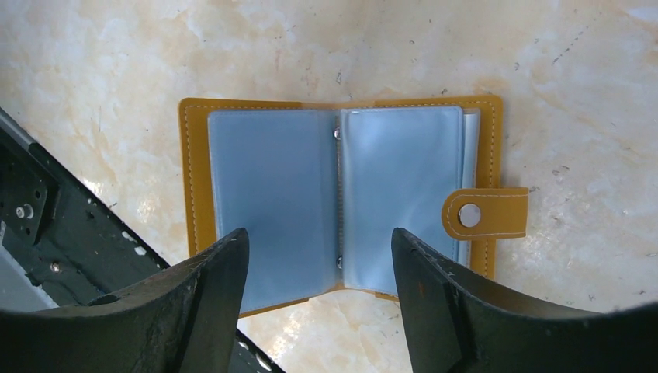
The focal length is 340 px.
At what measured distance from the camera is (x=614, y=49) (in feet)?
0.438

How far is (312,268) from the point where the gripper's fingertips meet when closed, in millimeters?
30

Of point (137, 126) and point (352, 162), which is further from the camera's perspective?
point (137, 126)

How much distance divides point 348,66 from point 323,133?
0.039m

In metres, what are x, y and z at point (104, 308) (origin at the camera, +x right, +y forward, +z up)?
(-0.044, 0.065, -0.023)

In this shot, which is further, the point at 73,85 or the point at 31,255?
the point at 31,255

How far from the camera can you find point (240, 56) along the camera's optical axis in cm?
19.8

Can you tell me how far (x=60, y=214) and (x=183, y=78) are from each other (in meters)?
0.180

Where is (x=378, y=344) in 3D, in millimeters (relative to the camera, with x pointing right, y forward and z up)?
(29, 194, -91)

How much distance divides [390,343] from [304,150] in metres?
0.120

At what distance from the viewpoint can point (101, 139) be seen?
256 millimetres

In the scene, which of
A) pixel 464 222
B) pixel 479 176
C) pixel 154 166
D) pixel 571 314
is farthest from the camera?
pixel 154 166

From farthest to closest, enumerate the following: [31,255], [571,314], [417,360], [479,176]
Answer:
[31,255] > [479,176] > [417,360] > [571,314]

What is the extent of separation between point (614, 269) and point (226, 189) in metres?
0.173

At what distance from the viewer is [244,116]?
0.146 metres

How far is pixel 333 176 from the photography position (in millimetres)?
174

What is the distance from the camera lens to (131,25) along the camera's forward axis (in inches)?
8.91

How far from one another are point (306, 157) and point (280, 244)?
4.4 cm

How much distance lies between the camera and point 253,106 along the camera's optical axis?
16.5 centimetres

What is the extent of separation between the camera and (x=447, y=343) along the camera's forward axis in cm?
8.2

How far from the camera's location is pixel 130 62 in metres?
0.231

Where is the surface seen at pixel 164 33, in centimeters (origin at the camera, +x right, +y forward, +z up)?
(-10.8, 21.7, 10.1)

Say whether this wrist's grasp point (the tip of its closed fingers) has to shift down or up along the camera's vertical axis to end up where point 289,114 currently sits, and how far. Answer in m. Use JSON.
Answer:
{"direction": "up", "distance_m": 0.055}

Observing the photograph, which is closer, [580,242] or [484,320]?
[484,320]

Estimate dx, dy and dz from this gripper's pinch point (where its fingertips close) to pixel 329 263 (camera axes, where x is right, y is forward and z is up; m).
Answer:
(0.004, 0.028, -0.019)

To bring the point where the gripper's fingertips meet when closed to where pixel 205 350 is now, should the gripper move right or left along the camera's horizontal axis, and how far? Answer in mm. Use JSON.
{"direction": "left", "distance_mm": 31}

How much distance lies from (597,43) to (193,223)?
0.614ft
